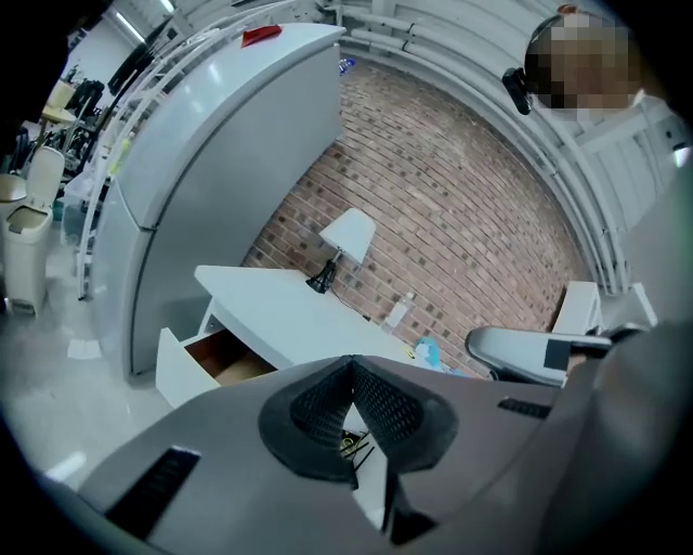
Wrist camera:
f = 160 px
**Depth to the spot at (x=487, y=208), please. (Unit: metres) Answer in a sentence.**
From where the picture was taken, the spot at (x=487, y=208) is about 0.79m away.

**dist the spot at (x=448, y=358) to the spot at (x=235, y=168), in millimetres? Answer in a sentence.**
The straight-line distance between the spot at (x=448, y=358) and the spot at (x=235, y=168) is 1308mm.

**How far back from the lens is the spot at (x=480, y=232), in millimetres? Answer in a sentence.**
Looking through the camera, the spot at (x=480, y=232) is about 794mm away.

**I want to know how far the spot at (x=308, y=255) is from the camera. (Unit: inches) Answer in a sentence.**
Along the camera's viewing axis, the spot at (x=308, y=255) is 32in out.

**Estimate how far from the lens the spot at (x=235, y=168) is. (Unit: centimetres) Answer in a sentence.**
Relative to the camera, the spot at (x=235, y=168) sits at a depth of 40cm.

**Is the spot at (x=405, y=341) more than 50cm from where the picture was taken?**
yes

